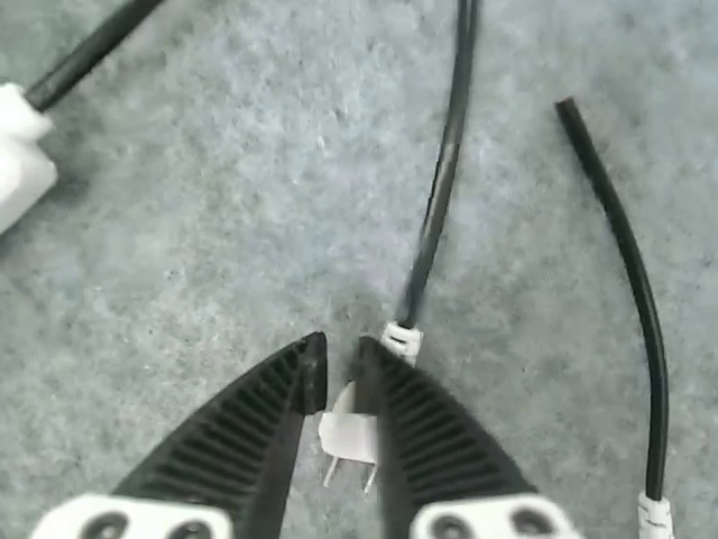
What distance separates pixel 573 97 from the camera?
0.149 metres

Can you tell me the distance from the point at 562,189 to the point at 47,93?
0.447 ft

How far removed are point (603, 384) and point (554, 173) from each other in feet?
0.226

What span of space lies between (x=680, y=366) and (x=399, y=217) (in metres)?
0.107

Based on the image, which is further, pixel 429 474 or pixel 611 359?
pixel 611 359

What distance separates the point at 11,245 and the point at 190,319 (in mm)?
47

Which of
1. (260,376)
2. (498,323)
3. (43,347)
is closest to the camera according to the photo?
(260,376)

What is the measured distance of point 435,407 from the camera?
0.103m

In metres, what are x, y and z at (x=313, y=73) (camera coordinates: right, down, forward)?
(-0.015, -0.052, 0.135)

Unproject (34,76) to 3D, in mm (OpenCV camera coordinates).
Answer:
(-83, -47, 124)

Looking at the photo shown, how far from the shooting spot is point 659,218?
0.159 metres

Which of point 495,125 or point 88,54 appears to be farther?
point 495,125

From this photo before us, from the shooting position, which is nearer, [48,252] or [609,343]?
[48,252]

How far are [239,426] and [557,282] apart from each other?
105 mm

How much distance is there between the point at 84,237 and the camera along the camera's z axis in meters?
0.130

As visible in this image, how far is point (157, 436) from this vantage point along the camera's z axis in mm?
139

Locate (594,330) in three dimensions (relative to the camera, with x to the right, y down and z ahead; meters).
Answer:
(0.070, 0.019, 0.160)

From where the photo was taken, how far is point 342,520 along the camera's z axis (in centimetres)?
15.2

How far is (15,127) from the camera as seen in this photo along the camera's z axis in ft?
0.362

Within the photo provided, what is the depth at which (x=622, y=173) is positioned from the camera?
0.155 metres

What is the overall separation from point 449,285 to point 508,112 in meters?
0.053

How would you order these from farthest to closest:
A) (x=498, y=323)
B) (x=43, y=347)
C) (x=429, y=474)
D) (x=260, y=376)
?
1. (x=498, y=323)
2. (x=43, y=347)
3. (x=260, y=376)
4. (x=429, y=474)

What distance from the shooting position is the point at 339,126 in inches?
5.44
